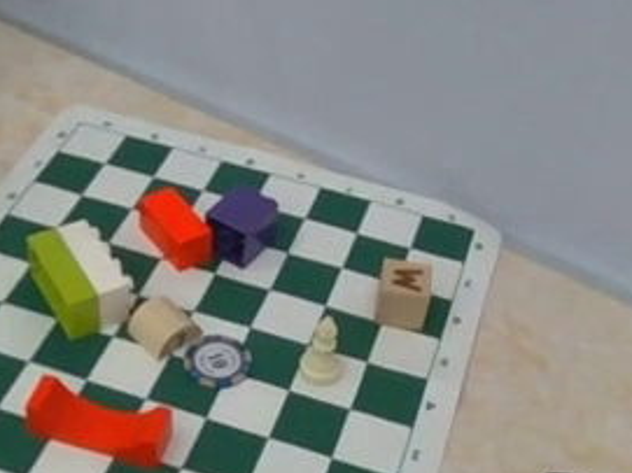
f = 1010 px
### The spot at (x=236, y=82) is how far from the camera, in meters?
around 0.79 m

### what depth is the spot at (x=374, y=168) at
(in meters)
around 0.75 m

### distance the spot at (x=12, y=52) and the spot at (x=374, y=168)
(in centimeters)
around 31 cm

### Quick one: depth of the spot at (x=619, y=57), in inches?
around 24 in

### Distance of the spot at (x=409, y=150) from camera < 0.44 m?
no

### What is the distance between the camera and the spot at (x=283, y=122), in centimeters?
around 77 cm

